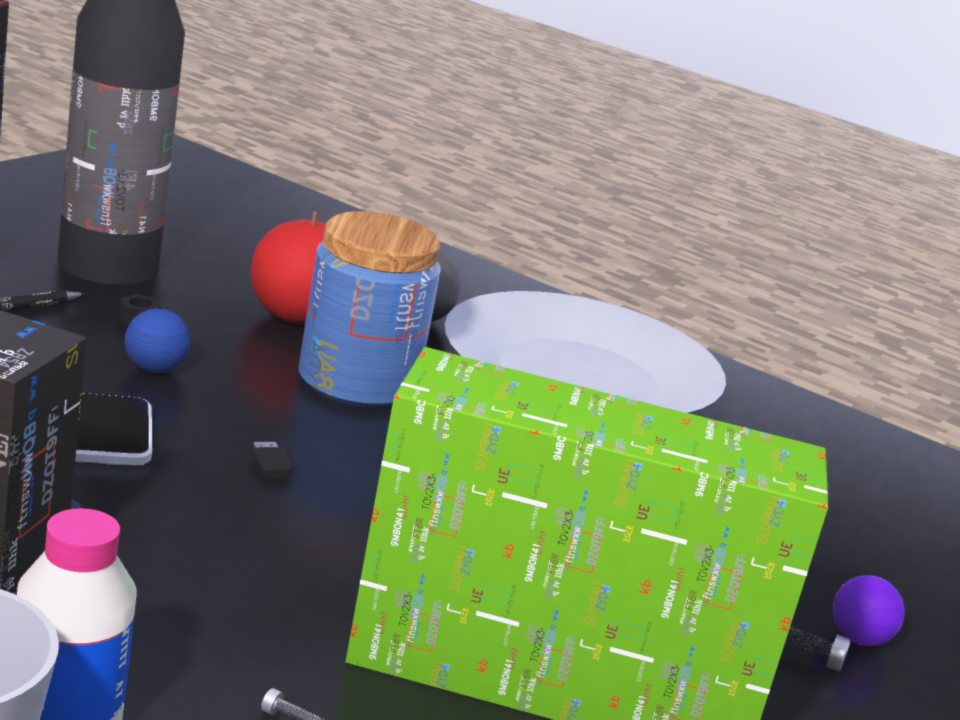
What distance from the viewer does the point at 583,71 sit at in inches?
199.86

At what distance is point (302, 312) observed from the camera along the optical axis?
3.660 ft

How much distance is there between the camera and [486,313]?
118.7 cm

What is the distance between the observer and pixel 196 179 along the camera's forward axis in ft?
4.580

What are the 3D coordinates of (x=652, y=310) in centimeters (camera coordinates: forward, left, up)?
(319.0, -35.6, 10.2)

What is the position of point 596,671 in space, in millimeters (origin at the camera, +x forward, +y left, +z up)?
(750, -57, -151)

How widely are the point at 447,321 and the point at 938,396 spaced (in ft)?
6.989

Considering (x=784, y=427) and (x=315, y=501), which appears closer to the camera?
(x=315, y=501)

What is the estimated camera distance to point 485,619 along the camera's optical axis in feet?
2.464

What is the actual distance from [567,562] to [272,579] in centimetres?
18.5

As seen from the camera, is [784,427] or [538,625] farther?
[784,427]

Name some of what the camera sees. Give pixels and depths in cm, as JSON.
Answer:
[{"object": "bolt", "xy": [822, 647], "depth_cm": 85.4}, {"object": "box", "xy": [582, 548], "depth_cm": 72.7}]

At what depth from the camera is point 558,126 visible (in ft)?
14.380

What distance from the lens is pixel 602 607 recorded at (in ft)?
2.416

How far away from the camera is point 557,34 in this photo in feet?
18.167

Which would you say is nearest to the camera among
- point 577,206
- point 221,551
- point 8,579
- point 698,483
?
point 698,483

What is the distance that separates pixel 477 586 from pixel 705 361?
1.547 feet

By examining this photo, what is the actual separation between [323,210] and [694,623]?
2.440ft
